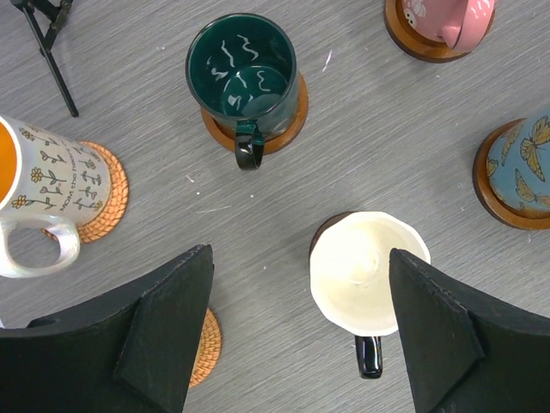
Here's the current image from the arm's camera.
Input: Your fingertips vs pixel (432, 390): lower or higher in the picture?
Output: higher
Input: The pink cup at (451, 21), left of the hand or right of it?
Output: right
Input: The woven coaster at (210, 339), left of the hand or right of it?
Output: left
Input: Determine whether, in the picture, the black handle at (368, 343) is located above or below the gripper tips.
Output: below
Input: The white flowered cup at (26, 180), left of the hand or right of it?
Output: left
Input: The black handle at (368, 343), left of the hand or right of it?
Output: right
